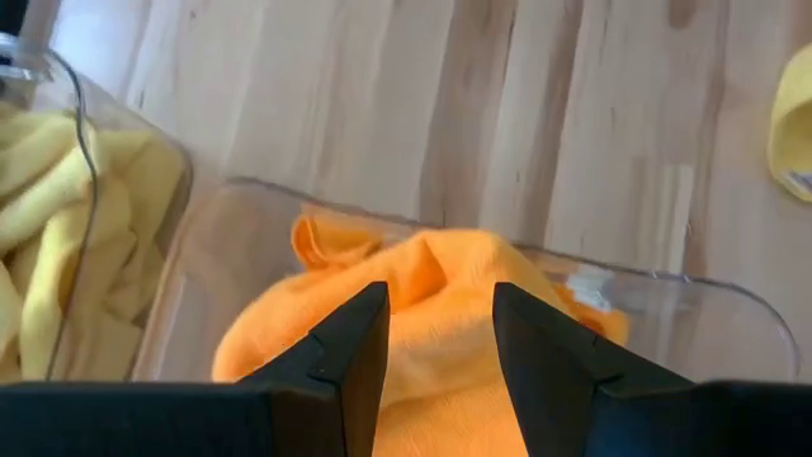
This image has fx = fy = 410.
Moving the orange towel at (447, 329) horizontally to reach the cloth at (791, 126): right or left? Answer: right
Compared to the cloth at (791, 126), is the orange towel at (447, 329) down or up on screen? Answer: down
